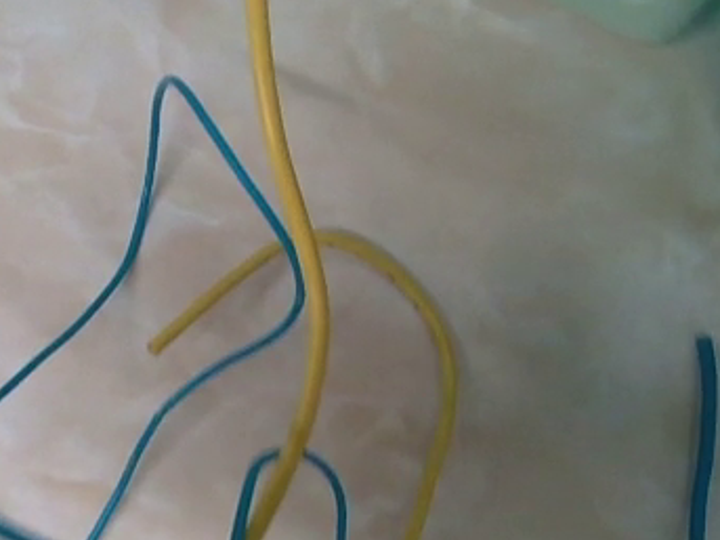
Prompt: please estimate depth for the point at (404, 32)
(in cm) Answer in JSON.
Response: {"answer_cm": 20.0}

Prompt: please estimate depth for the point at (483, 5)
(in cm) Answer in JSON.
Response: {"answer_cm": 20.2}

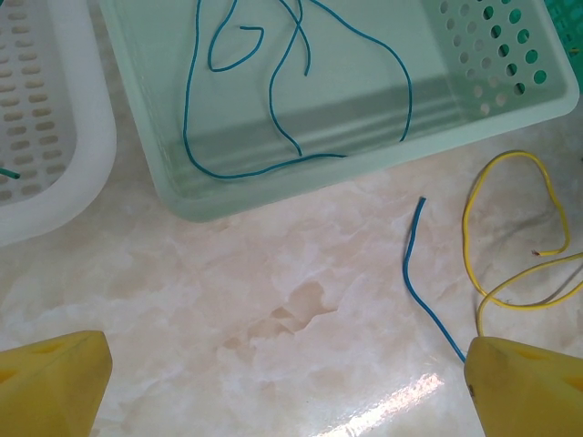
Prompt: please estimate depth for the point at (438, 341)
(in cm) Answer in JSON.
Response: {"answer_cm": 26.1}

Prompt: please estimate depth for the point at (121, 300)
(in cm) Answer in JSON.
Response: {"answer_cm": 22.2}

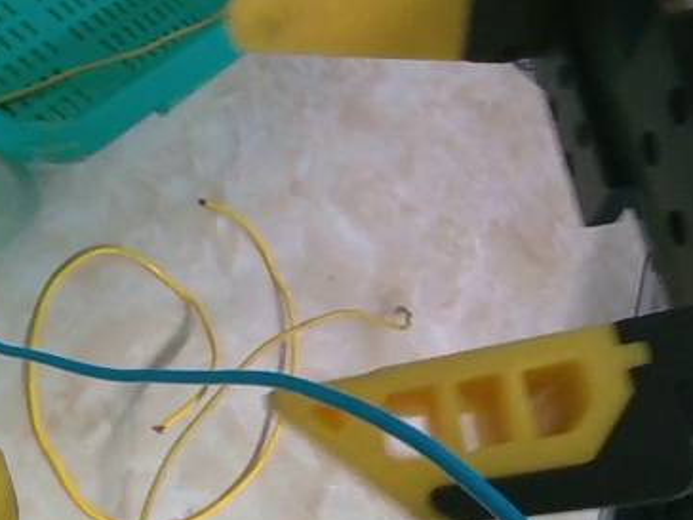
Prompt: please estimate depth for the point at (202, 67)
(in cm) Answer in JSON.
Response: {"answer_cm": 29.8}

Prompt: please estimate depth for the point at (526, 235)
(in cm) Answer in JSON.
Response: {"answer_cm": 52.0}

